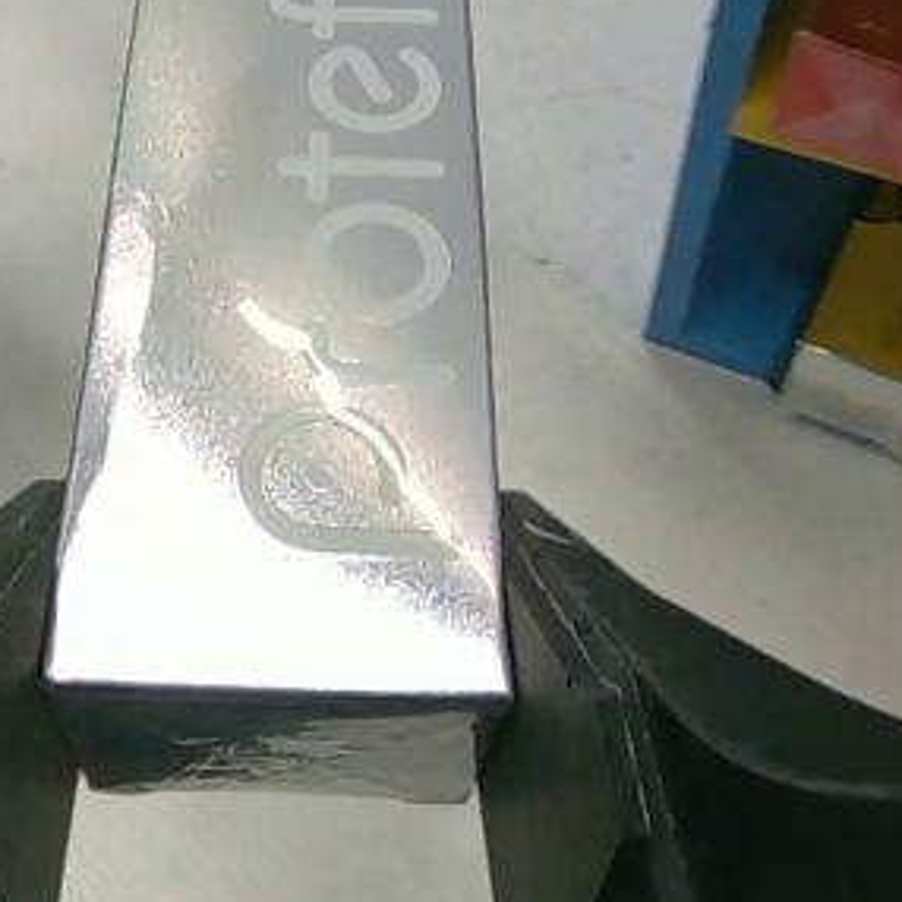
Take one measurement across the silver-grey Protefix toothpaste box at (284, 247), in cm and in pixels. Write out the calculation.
Actual size: about 4.2 cm
Opposite edges: (105, 247), (480, 247)
Apparent size = 480 - 105 = 375 px
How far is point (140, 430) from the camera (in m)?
0.127
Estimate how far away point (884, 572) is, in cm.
42.0
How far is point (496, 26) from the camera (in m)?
0.563
